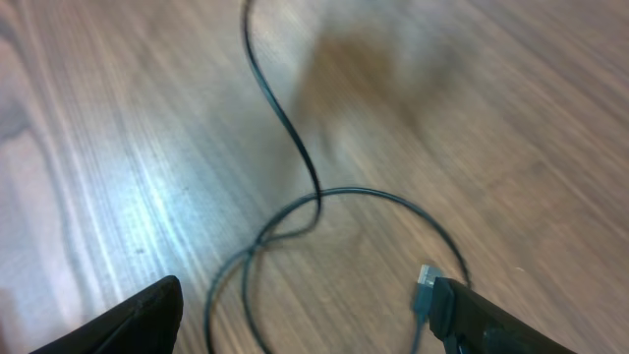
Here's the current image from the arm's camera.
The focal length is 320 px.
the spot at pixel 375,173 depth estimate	0.223 meters
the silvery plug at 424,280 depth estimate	0.203 meters
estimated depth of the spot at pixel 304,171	0.235 meters
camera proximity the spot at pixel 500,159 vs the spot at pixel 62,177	the spot at pixel 500,159
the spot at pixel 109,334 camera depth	0.061 meters
